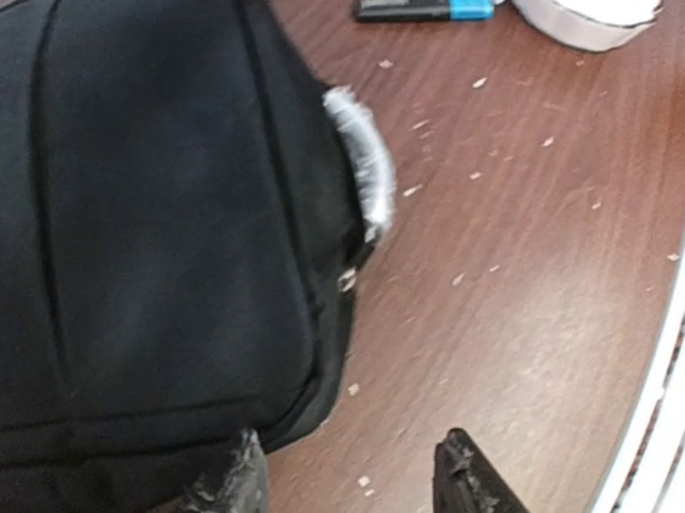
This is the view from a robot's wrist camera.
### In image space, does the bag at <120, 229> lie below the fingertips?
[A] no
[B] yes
[A]

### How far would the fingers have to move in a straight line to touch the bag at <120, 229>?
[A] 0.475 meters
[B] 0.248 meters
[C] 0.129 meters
[C]

